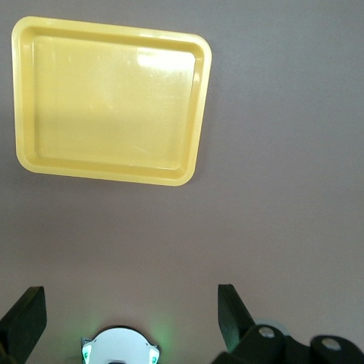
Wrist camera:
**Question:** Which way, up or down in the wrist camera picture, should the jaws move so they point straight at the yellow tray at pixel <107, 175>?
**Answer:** Up

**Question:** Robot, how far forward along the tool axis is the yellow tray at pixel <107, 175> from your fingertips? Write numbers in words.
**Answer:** Forty centimetres

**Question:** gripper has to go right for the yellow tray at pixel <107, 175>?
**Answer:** No

